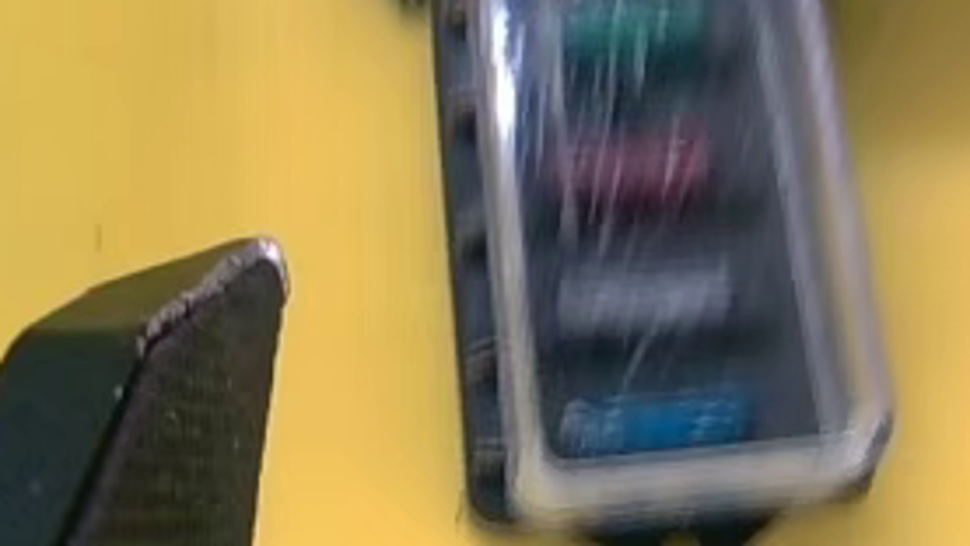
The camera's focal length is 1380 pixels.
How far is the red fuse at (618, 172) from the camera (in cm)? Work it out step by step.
Actual size ~ 1.9 cm
Opposite edges: (554, 175), (711, 168)
Apparent size = sqrt((711 - 554)**2 + (175 - 168)**2) = 157 px
Depth = focal length * actual size / apparent size = 1380 * 1.9 / 157 = 16.7 cm
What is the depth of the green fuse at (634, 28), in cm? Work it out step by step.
Actual size ~ 1.8 cm
Opposite edges: (562, 28), (709, 28)
Apparent size = 709 - 562 = 147 px
Depth = focal length * actual size / apparent size = 1380 * 1.8 / 147 = 16.9 cm
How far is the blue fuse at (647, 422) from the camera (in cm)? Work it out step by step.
Actual size ~ 2.2 cm
Opposite edges: (563, 431), (751, 413)
Apparent size = sqrt((751 - 563)**2 + (431 - 413)**2) = 189 px
Depth = focal length * actual size / apparent size = 1380 * 2.2 / 189 = 16.1 cm
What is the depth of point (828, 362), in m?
0.15
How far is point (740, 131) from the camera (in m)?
0.17
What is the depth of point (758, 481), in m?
0.15
